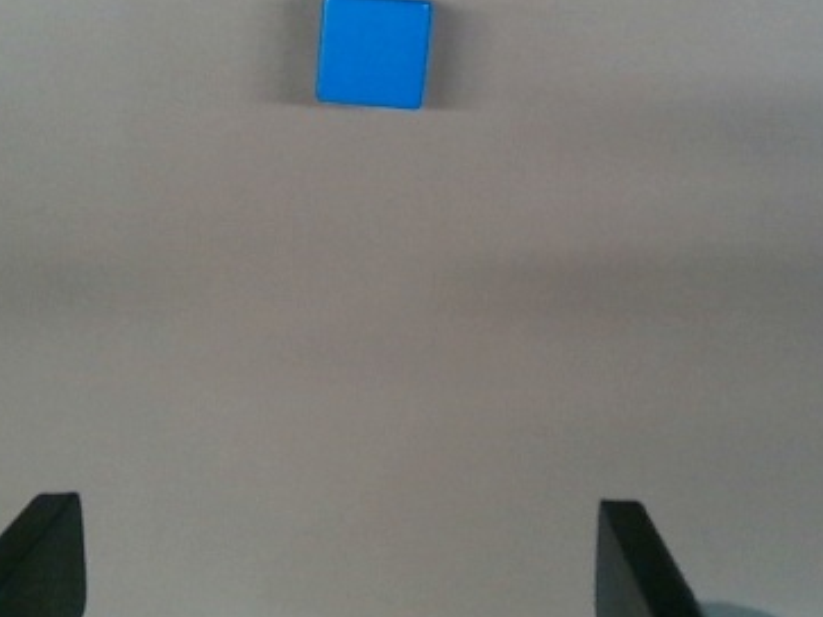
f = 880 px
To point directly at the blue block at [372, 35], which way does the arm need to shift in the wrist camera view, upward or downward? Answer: up
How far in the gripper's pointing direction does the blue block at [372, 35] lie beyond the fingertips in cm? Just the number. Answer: 24.9
